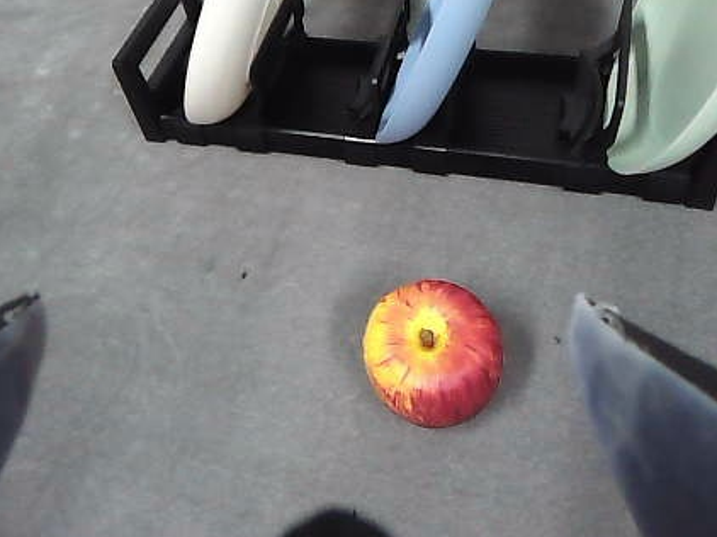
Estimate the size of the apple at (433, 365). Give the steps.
True span ~ 7.3 cm
Opposite edges: (433, 279), (433, 427)
Span in pixels = 427 - 279 = 148 px
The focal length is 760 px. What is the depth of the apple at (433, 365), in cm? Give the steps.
Depth = focal length * true span / span in pixels = 760 * 7.3 / 148 = 37.5 cm
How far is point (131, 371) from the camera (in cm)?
46.0
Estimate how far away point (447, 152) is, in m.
0.52
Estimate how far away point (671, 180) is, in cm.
47.5
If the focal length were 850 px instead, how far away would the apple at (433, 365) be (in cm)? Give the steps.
Depth = focal length * true span / span in pixels = 850 * 7.3 / 148 = 41.9 cm
